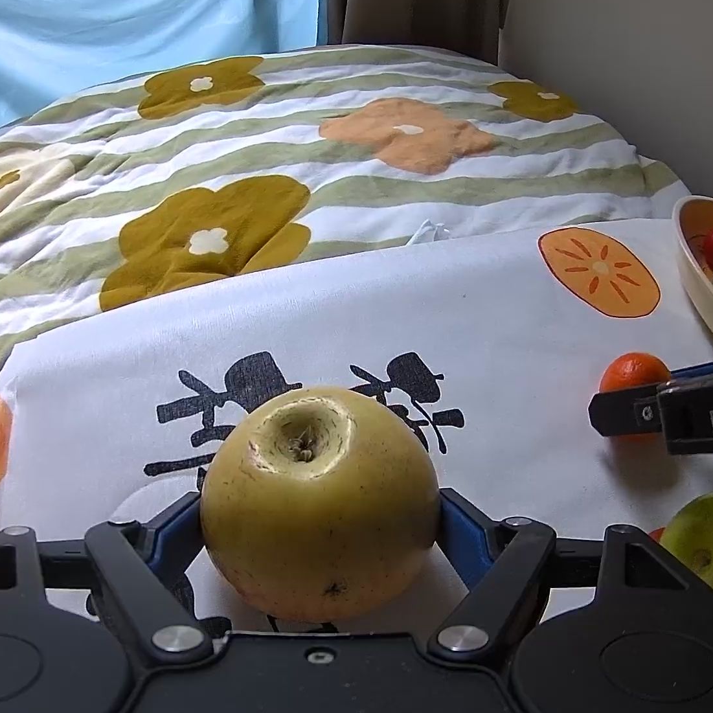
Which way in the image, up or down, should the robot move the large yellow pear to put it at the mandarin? Up.
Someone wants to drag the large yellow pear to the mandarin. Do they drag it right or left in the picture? Right.
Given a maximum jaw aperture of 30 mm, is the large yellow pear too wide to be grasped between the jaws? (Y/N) Y.
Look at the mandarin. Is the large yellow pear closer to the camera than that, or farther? Closer.
